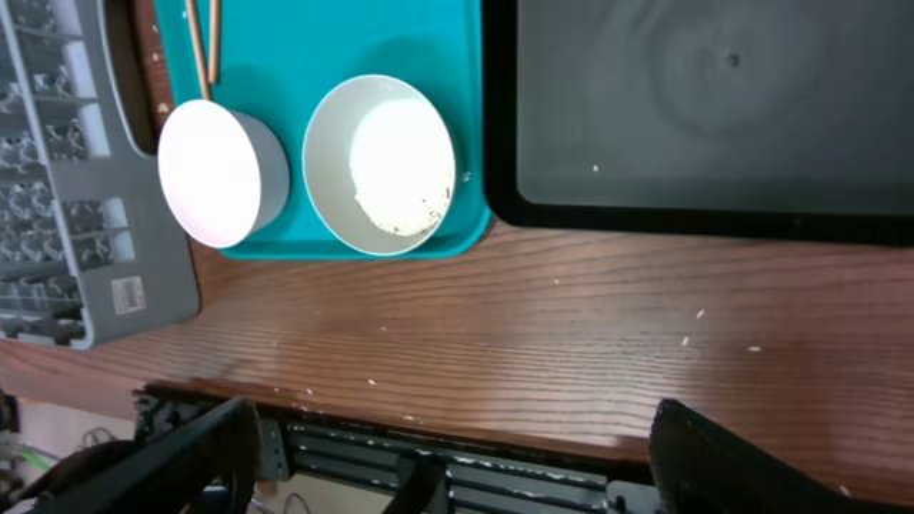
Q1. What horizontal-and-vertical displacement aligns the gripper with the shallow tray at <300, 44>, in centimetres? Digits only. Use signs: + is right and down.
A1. -12.4, -7.1

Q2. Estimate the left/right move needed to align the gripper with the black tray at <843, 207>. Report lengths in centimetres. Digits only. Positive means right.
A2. +21.1

